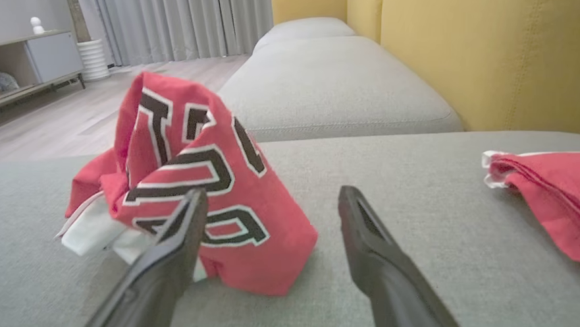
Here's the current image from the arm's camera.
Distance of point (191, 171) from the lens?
Close to 6.0 in.

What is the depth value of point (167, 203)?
I'd say 6.1 in.

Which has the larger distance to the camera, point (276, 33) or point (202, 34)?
The more distant is point (202, 34).

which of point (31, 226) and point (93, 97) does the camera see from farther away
Point (93, 97) is the more distant one.

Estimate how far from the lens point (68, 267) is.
Around 9.7 in.

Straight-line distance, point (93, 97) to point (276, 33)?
I get 61.3 in.

